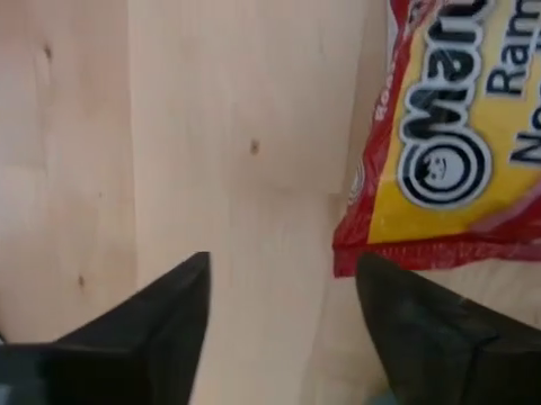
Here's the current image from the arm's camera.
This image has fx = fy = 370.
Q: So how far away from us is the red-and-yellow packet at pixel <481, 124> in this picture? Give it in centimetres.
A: 9.5 cm or so.
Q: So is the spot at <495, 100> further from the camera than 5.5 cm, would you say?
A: yes
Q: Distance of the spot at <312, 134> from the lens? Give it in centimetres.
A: Depth: 14.3 cm.
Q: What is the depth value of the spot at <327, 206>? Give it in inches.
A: Somewhere near 5.9 in.
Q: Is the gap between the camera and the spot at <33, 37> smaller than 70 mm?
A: no
